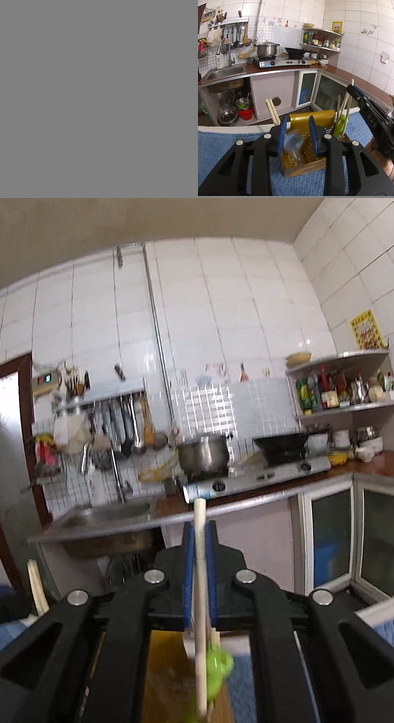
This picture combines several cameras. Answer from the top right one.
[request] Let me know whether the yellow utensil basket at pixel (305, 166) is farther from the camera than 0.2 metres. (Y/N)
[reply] N.
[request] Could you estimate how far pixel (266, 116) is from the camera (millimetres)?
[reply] 1198 millimetres.
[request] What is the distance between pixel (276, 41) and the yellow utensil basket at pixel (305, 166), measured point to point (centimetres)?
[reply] 156 centimetres.
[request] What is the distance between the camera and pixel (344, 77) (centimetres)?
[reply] 107 centimetres.
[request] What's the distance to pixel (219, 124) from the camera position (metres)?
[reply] 0.83 metres.
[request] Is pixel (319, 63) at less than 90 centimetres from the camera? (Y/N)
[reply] N.
